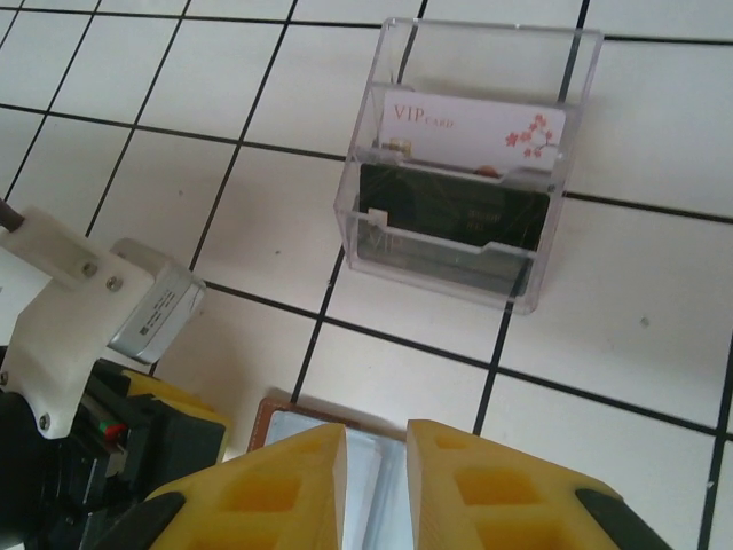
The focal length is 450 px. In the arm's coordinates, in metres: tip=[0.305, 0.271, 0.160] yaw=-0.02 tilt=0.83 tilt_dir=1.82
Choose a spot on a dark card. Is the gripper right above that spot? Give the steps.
Dark card: pixel (452, 209)
Where the gripper would land: (455, 438)
Error right in the image ≈ 0.012 m
Error up in the image ≈ 0.104 m
Image right, in the arm's axes = (cos(yaw), sin(yaw)) = (cos(-0.02), sin(-0.02)) = (1.000, -0.020)
Image up, in the arm's axes = (-sin(yaw), cos(yaw)) = (0.020, 1.000)
Move = error right · image right + error up · image up = 0.012 · (1.000, -0.020) + 0.104 · (0.020, 1.000) = (0.014, 0.104) m
New position = tip + move = (0.305, 0.271) + (0.014, 0.104) = (0.319, 0.375) m
Distance to move = √(0.014² + 0.104²) = 0.105 m
Lined up (within 0.02 m)? 0.105 ≥ 0.02, so no
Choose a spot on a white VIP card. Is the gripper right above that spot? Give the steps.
White VIP card: pixel (474, 128)
Where the gripper would land: (455, 438)
Error right in the image ≈ 0.026 m
Error up in the image ≈ 0.138 m
Image right, in the arm's axes = (cos(yaw), sin(yaw)) = (cos(-0.02), sin(-0.02)) = (1.000, -0.020)
Image up, in the arm's axes = (-sin(yaw), cos(yaw)) = (0.020, 1.000)
Move = error right · image right + error up · image up = 0.026 · (1.000, -0.020) + 0.138 · (0.020, 1.000) = (0.029, 0.137) m
New position = tip + move = (0.305, 0.271) + (0.029, 0.137) = (0.334, 0.408) m
Distance to move = √(0.029² + 0.137²) = 0.140 m
Lined up (within 0.02 m)? 0.140 ≥ 0.02, so no
